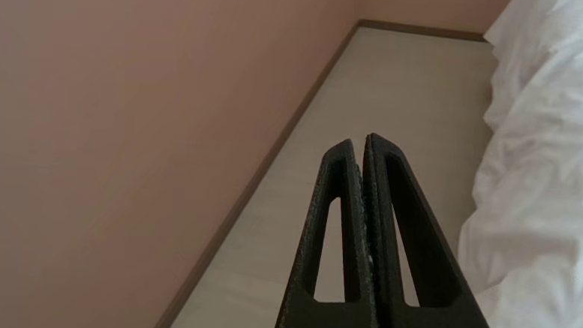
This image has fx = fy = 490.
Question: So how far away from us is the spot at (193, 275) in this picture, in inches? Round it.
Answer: About 46 inches from the camera.

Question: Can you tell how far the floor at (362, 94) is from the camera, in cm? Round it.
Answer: It's roughly 199 centimetres from the lens.

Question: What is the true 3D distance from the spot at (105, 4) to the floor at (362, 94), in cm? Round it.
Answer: About 138 centimetres apart.

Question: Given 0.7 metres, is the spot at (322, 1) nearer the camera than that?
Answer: No.

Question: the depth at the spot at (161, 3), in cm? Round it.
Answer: Roughly 86 centimetres from the viewpoint.

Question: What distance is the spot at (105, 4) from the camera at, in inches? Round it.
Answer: About 29 inches.

